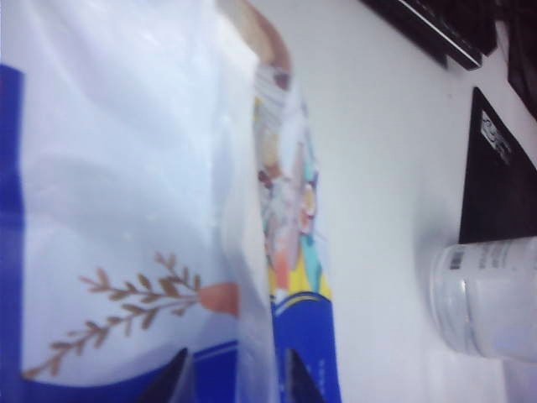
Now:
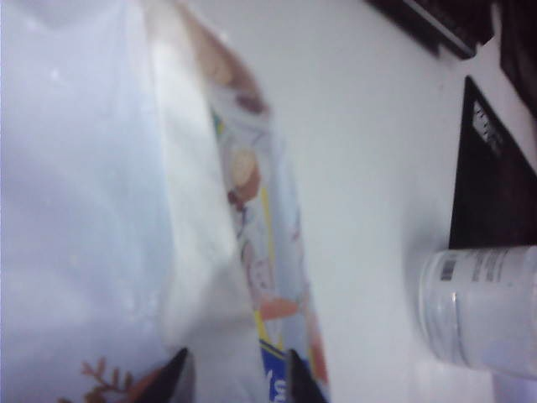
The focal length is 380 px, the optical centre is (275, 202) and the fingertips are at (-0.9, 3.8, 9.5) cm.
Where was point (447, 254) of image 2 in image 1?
[456, 247]
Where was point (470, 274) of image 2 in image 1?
[477, 262]
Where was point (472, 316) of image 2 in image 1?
[483, 303]
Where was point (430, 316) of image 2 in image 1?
[441, 308]
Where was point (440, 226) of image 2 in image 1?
[450, 223]
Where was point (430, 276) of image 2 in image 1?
[440, 269]
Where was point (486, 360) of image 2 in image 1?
[499, 346]
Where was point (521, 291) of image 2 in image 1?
[524, 274]
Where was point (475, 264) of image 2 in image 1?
[482, 253]
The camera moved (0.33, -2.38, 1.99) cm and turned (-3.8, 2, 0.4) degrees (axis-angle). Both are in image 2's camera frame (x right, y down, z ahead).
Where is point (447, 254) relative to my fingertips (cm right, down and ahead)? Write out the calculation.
Match in image 1: (456, 247)
Lens distortion: small
With the camera's turn undone = (456, 247) rotated by (3.8, -2, -0.4) degrees = (439, 220)
Disparity in y = 220 - 254 = -34 px
Pixels from centre = 220 - 202 = 18 px
Depth = (focal length * move down - pixels from centre * move ahead) / disparity = (380 * (-2.38) - 18 * 1.99) / (-34) = (-904.4 - 35.82) / (-34) = -940.22 / (-34) = 27.7 cm
Right of the camera = (x - centre x) * depth / focal length = (447 - 275) * 27.7 / 380 = 12.5 cm
Down from the camera = (y - centre y) * depth / focal length = (254 - 202) * 27.7 / 380 = 3.8 cm
From the fingertips = (right, down, depth) - fingertips = (12.5, 3.8, 27.7) - (-0.9, 3.8, 9.5) = (13.4, 0.0, 18.2) cm
Between the fingers? no
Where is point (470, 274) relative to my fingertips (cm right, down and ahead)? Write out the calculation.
Match in image 1: (477, 262)
Lens distortion: small
With the camera's turn undone = (477, 262) rotated by (3.8, -2, -0.4) degrees = (459, 234)
Disparity in y = 234 - 274 = -40 px
Pixels from centre = 234 - 202 = 32 px
Depth = (focal length * move down - pixels from centre * move ahead) / disparity = (380 * (-2.38) - 32 * 1.99) / (-40) = (-904.4 - 63.68) / (-40) = -968.08 / (-40) = 24.2 cm
Right of the camera = (x - centre x) * depth / focal length = (470 - 275) * 24.2 / 380 = 12.4 cm
Down from the camera = (y - centre y) * depth / focal length = (274 - 202) * 24.2 / 380 = 4.6 cm
From the fingertips = (right, down, depth) - fingertips = (12.4, 4.6, 24.2) - (-0.9, 3.8, 9.5) = (13.3, 0.8, 14.7) cm
Between the fingers? no
